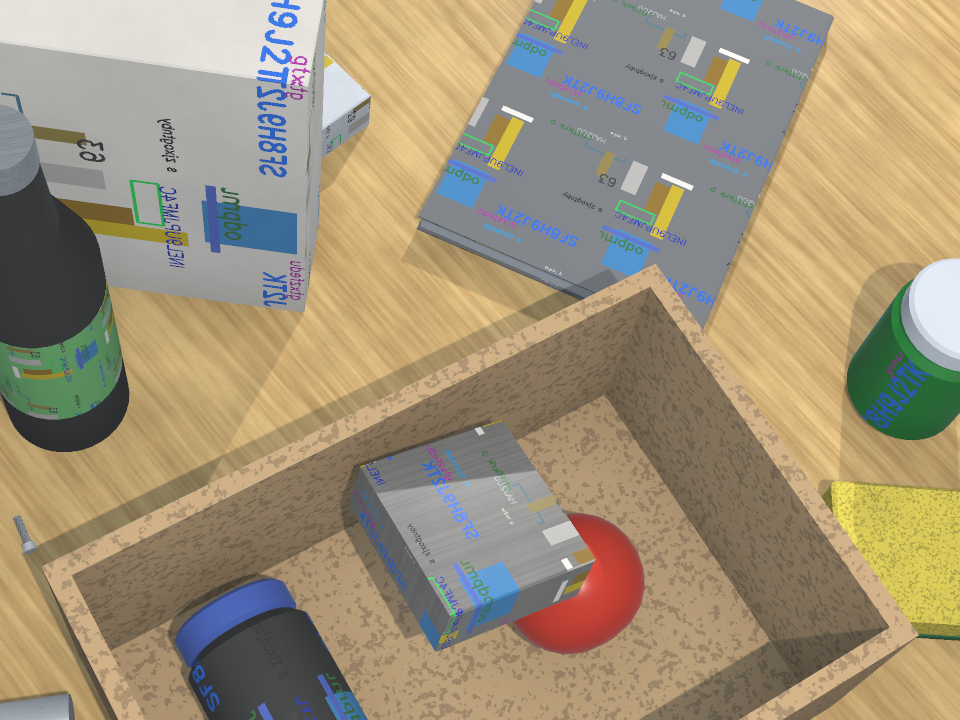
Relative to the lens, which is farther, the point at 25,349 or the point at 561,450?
the point at 561,450

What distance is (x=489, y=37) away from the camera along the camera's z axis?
36.57 inches

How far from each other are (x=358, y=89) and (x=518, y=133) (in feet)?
0.299

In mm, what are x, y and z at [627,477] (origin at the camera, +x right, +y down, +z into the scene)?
(75, 60, 813)

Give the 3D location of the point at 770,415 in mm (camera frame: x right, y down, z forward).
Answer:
(152, 29, 840)

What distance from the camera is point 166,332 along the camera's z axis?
824mm

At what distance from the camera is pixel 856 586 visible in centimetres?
67.8

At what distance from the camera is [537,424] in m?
0.811

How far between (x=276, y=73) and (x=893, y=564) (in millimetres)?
378

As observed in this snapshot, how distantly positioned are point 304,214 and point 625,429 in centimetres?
20.3

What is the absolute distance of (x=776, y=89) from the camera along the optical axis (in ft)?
3.010

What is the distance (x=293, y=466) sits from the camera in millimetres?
673

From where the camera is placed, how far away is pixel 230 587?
30.05 inches

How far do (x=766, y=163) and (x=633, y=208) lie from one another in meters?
0.084

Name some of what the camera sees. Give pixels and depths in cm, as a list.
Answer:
- jar [262, 659]: 69.1 cm
- box [469, 533]: 68.4 cm

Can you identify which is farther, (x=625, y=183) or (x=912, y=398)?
(x=625, y=183)

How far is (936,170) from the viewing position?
92.1 centimetres

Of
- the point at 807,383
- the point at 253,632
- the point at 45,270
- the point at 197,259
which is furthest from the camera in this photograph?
the point at 807,383
